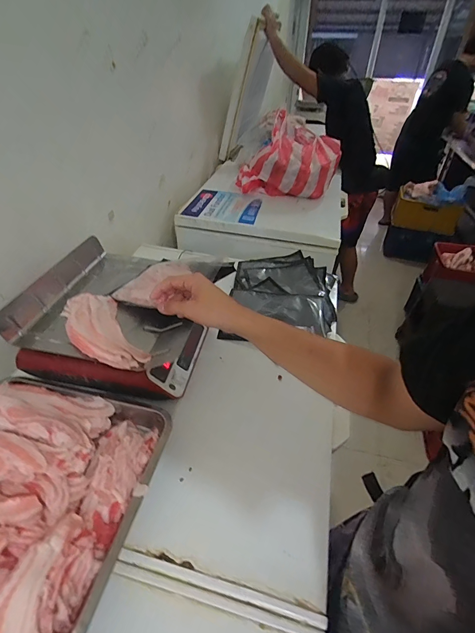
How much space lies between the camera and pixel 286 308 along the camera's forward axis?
0.864 m

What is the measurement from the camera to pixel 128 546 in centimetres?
46.8

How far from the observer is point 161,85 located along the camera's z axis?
135.3 centimetres

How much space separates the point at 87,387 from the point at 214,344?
26.9 centimetres

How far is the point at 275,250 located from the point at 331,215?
0.278 meters

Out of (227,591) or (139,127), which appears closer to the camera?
(227,591)

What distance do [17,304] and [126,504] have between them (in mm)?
410

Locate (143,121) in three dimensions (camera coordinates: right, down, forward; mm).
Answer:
(-371, -766, 1325)

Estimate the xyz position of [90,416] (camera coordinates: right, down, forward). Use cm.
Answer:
(-25.0, 17.1, 57.4)

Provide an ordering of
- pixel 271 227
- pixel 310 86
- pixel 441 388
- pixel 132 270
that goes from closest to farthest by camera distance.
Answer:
pixel 441 388
pixel 132 270
pixel 271 227
pixel 310 86

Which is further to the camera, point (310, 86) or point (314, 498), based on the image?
point (310, 86)

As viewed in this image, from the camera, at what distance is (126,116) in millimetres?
1282

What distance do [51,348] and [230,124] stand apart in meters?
1.630

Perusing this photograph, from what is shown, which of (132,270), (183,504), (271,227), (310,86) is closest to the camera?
(183,504)

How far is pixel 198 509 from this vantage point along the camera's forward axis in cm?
51.6

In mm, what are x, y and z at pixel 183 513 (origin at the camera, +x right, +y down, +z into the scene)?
(-82, 298, 509)

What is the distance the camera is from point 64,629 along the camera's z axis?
0.389m

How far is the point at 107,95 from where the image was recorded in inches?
49.11

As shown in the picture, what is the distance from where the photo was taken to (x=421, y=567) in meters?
0.325

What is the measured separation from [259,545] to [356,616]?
0.143 metres

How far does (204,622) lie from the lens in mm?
422

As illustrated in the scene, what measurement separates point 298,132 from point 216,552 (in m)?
1.477

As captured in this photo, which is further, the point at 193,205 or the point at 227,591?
the point at 193,205
